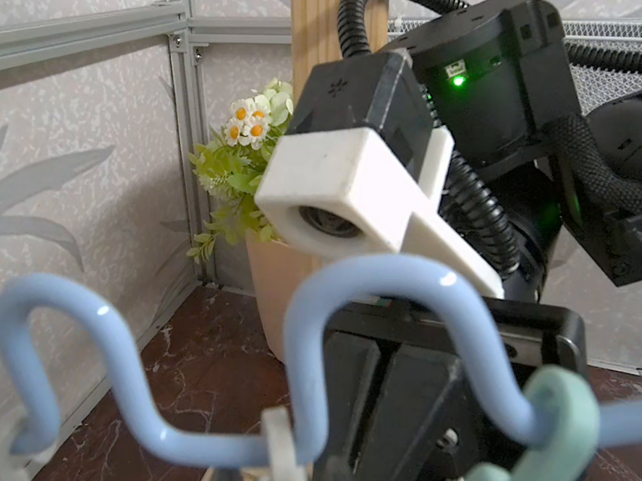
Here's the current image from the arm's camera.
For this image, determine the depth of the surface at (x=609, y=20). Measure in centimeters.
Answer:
about 54.0 centimeters
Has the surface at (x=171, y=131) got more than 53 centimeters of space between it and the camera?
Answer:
yep
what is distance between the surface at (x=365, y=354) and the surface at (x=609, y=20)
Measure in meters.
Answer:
about 0.543 meters
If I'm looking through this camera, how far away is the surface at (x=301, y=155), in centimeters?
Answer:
about 12.5 centimeters
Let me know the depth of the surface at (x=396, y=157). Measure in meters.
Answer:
about 0.127 meters
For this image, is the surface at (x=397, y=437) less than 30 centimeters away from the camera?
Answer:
yep
